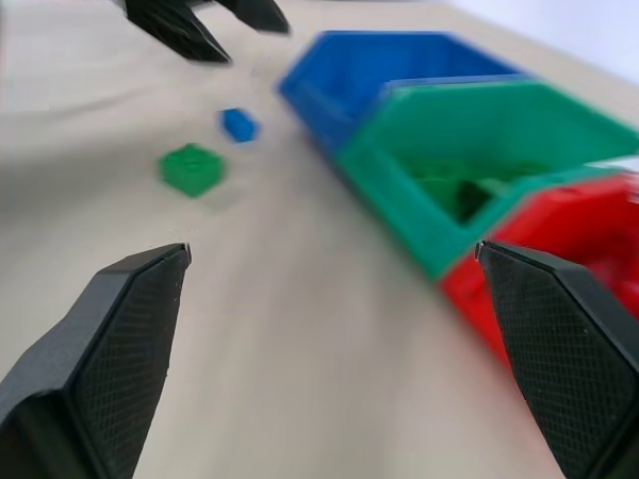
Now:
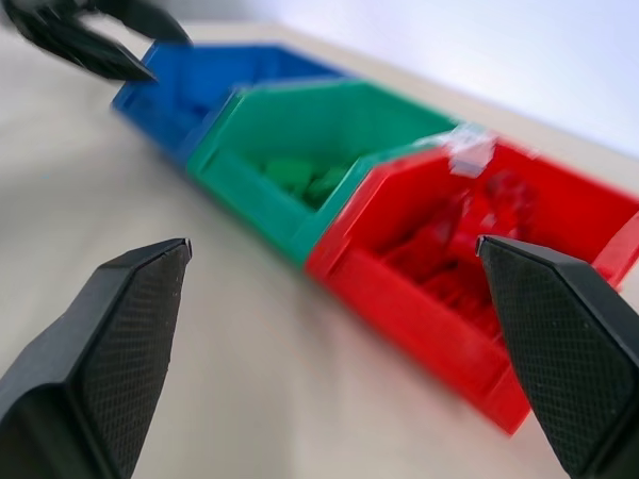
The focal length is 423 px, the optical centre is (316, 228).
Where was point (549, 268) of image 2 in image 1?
on the gripper
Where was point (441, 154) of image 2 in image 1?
[627, 184]
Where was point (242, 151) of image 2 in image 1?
[392, 149]
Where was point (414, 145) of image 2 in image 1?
[593, 167]
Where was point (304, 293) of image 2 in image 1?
[434, 309]
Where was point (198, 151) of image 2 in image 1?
[349, 145]
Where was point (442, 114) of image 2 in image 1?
[634, 129]
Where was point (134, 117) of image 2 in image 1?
[294, 103]
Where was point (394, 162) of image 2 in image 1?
[566, 186]
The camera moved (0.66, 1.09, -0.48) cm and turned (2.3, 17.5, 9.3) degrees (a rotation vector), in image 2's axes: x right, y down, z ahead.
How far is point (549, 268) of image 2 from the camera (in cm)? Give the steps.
Same point in image 1: it moves with the camera, so can't triangulate
Depth ~ 7.4 cm
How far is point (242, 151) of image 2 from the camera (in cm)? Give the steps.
Same point in image 1: (392, 149)
Lens distortion: small
Corrected for the turn = (392, 149) rotated by (-2.3, -17.5, -9.3) degrees = (250, 166)
Parallax in y = 166 - 151 = 15 px
Pixels from centre = 166 - 228 = -62 px
Depth = (focal length * move down - pixels from centre * move ahead) / parallax = (423 * 1.09 - (-62) * (-0.48)) / 15 = (461.07 - 29.76) / 15 = 431.31 / 15 = 28.8 cm
